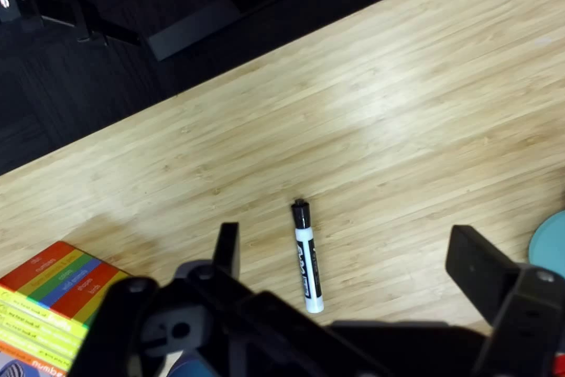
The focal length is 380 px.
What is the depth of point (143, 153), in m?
0.39
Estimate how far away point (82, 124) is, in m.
1.22
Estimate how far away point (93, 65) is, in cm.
116.5
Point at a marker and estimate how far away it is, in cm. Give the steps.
Location: (301, 207)
Edges: (298, 198), (315, 313)
Apparent size = sqrt((315 - 298)^2 + (313 - 198)^2) = 116 px
True size ≈ 12.4 cm
Distance from the camera = focal length * true size / apparent size = 380 * 12.4 / 116 = 40.6 cm
